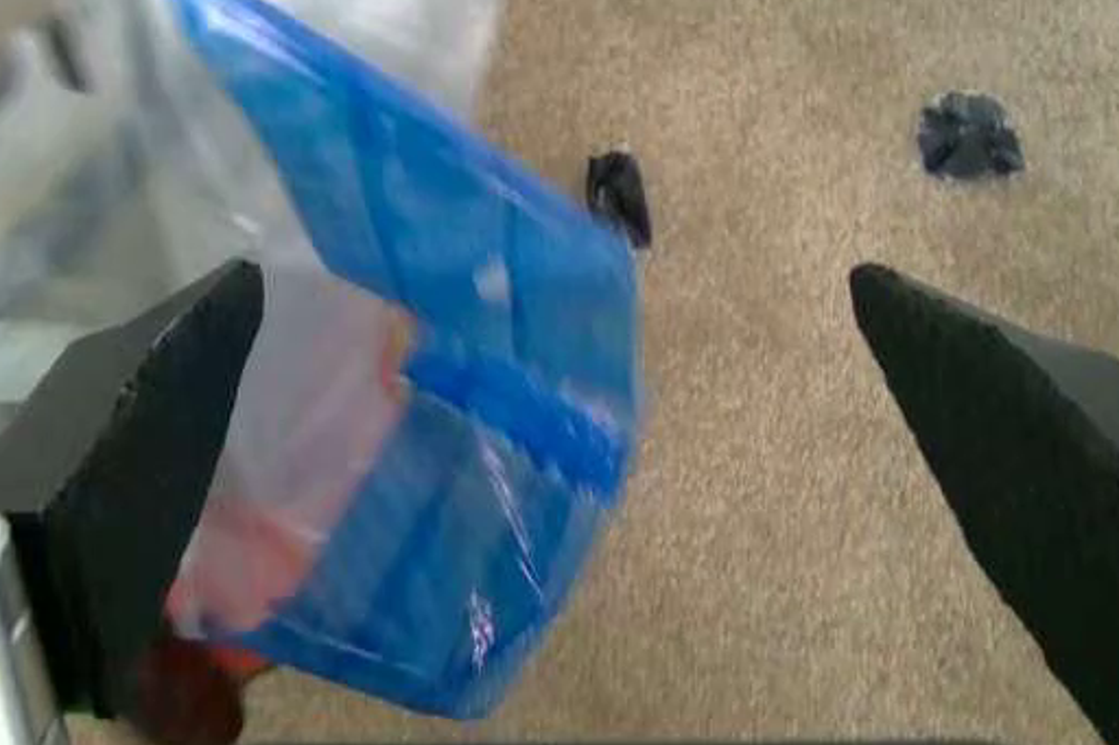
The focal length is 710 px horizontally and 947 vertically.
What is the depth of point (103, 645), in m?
0.07
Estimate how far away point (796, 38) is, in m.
0.48
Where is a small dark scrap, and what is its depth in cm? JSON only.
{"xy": [971, 143], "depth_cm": 43.0}
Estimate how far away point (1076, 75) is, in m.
0.45
